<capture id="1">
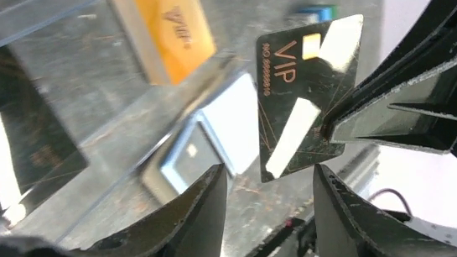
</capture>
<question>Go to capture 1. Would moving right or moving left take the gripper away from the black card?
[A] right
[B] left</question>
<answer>[B]</answer>
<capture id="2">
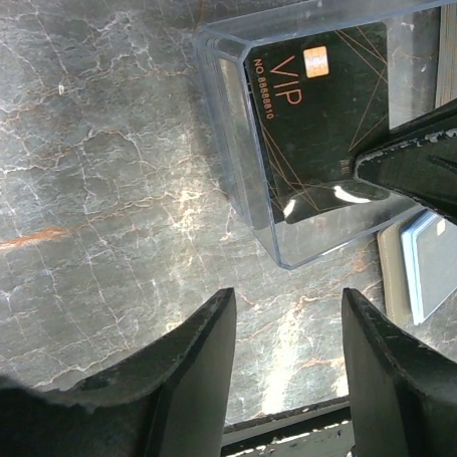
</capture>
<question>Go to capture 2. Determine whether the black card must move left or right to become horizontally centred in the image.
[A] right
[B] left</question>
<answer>[B]</answer>
